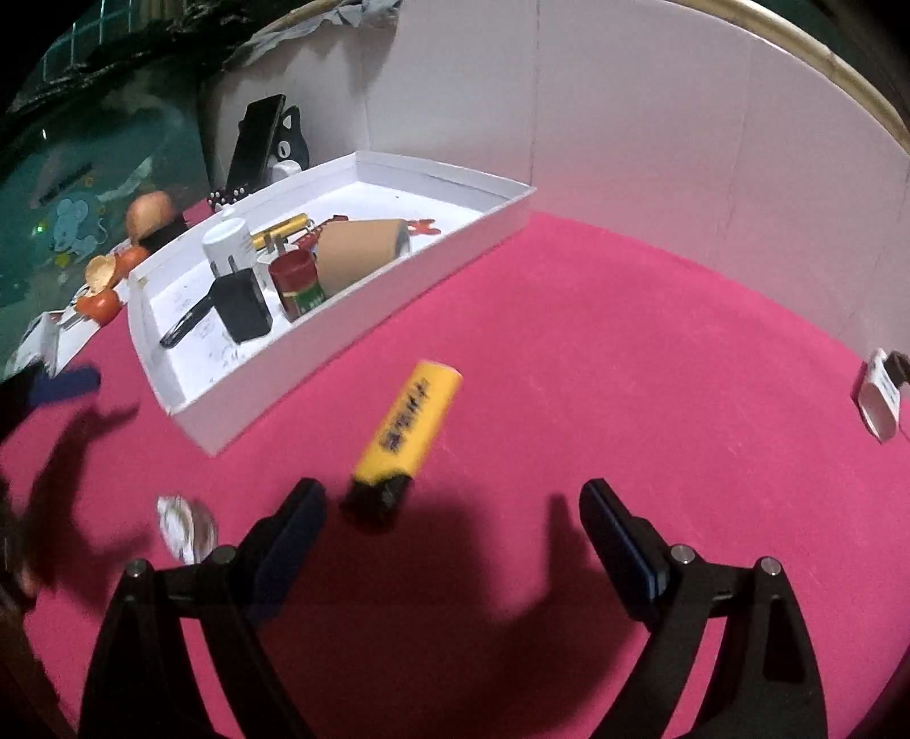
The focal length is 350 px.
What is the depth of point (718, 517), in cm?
11.8
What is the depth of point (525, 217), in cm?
26.7
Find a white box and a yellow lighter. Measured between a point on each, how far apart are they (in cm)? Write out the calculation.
White box: pixel (213, 383), depth ≈ 12.9 cm
Yellow lighter: pixel (390, 463), depth ≈ 13.7 cm
Difference across the image ≈ 8.6 cm
Depth difference = 13.7 − 12.9 = 0.8 cm
Total distance = √(difference across the image² + depth difference²) = √(8.6² + 0.8²) = 8.6 cm
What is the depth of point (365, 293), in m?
0.175
